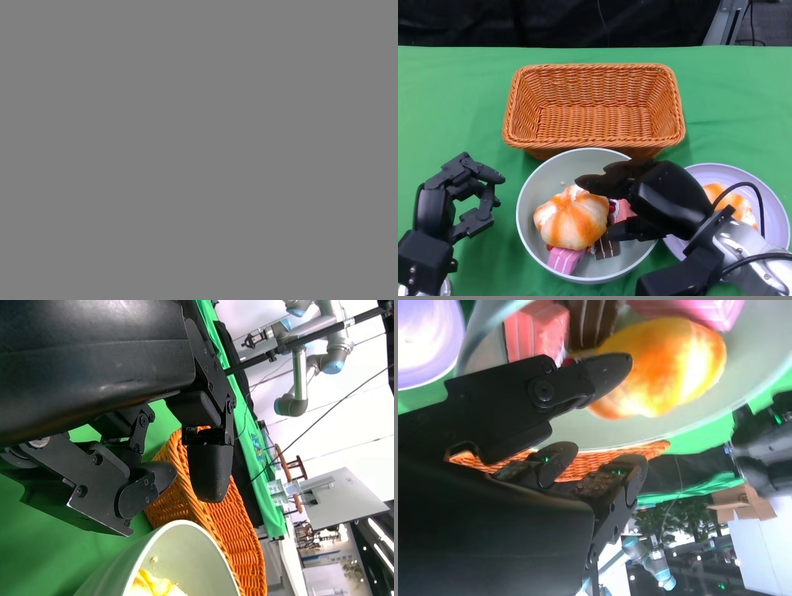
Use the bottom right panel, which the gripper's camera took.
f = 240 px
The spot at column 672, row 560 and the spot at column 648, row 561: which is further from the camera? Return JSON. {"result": "spot at column 672, row 560"}
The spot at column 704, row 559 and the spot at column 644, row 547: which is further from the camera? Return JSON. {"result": "spot at column 704, row 559"}
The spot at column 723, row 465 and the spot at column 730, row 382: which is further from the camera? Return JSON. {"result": "spot at column 723, row 465"}
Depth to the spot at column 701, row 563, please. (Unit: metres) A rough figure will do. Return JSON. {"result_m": 4.9}
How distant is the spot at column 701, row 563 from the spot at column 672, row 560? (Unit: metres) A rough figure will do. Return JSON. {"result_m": 0.6}
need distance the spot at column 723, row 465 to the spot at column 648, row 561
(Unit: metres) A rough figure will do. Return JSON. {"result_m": 0.6}
